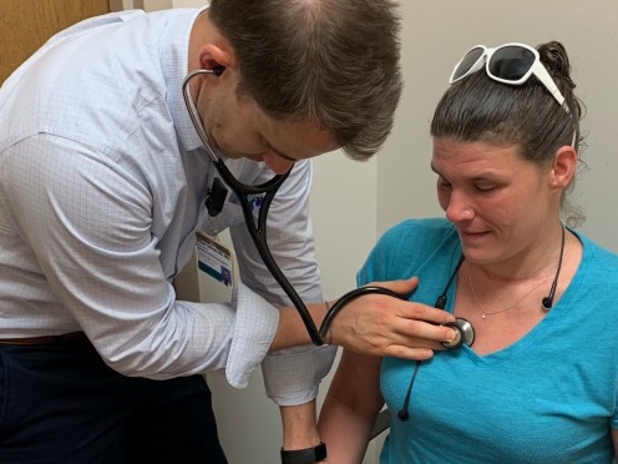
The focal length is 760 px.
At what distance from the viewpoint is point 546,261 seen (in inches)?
46.2

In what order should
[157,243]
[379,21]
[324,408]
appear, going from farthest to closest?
1. [324,408]
2. [157,243]
3. [379,21]

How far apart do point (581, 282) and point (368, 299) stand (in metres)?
0.33

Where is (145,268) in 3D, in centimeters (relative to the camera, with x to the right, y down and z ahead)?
(-23, 5, 110)

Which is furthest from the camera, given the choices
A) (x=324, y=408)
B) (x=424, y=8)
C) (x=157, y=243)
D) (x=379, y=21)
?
(x=424, y=8)

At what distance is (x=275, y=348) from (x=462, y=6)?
87cm

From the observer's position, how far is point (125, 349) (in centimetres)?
114

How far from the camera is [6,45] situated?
1510 mm

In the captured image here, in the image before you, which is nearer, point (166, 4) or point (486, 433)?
point (486, 433)

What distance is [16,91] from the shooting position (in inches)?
43.6

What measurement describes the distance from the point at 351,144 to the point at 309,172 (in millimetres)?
407

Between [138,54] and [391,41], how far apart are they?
0.36 metres

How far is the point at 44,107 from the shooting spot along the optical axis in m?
1.03

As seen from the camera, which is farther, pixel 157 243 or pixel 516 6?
pixel 516 6

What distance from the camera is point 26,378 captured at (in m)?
1.27

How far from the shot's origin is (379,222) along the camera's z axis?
2038 mm

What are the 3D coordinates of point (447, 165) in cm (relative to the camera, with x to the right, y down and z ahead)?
(21, -10, 112)

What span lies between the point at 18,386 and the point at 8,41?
0.65 meters

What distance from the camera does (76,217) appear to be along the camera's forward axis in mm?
1017

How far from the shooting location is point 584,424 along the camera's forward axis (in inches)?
42.6

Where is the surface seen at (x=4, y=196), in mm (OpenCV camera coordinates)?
(-413, -47, 1099)

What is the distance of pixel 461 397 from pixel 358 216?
0.91 m
